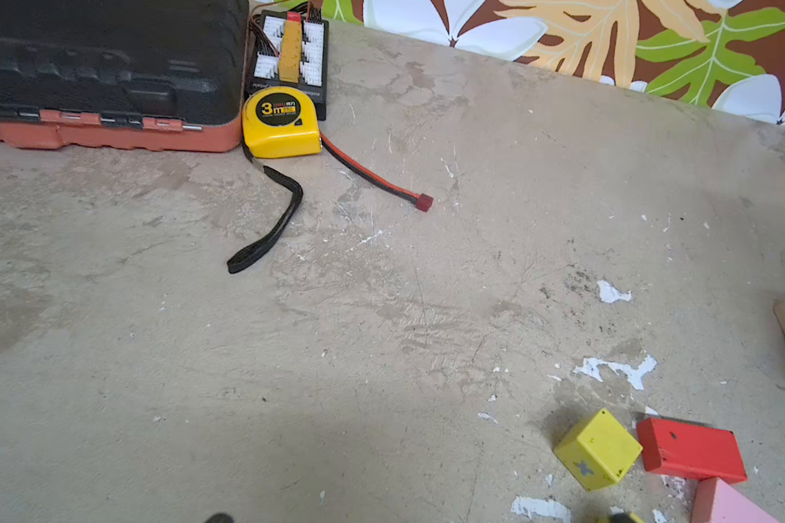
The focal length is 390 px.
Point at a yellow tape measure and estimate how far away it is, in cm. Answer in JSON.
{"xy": [280, 118], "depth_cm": 30.8}
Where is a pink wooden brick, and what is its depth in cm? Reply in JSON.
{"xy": [727, 516], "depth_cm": 22.9}
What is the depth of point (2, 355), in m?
0.209
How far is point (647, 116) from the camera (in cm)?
48.6
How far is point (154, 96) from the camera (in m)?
0.261
